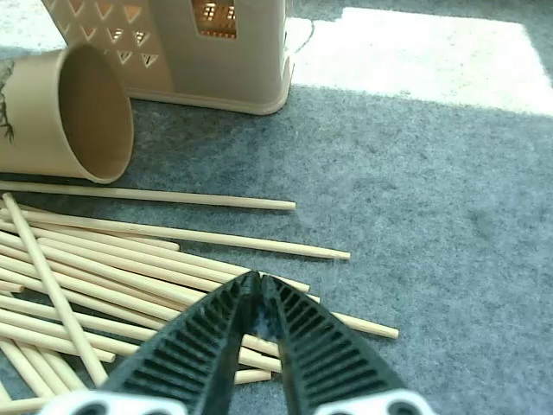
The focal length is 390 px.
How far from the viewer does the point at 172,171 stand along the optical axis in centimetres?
23.9

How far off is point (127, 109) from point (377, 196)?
164mm

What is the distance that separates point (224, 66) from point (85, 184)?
0.109 m

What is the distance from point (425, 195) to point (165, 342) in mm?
187

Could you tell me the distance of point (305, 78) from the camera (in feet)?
0.925

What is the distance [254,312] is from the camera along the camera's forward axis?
122 millimetres

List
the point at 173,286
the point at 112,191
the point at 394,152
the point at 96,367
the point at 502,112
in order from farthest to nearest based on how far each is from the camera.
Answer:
the point at 502,112 → the point at 394,152 → the point at 112,191 → the point at 173,286 → the point at 96,367

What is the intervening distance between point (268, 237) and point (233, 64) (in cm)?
10.5

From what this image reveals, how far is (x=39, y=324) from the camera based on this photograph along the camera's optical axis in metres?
0.185

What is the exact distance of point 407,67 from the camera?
0.290 m

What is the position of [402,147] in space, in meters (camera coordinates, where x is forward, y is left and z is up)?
(0.254, -0.075, 0.039)

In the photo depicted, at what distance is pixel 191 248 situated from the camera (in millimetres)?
216

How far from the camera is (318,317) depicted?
0.106 metres

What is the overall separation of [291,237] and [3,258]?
0.150m

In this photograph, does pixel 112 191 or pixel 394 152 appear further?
pixel 394 152

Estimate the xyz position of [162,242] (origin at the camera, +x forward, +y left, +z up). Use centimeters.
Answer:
(21.3, 6.8, -1.9)

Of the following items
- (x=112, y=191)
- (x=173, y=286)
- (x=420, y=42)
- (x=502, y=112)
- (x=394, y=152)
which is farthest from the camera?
(x=420, y=42)

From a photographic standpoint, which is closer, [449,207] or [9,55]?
[449,207]

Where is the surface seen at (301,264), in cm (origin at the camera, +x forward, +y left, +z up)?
(21.4, -0.8, -3.1)

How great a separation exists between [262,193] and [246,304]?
0.124 m

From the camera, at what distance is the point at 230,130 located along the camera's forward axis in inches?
10.10

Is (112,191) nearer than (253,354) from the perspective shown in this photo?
No

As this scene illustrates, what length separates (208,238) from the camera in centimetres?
21.3
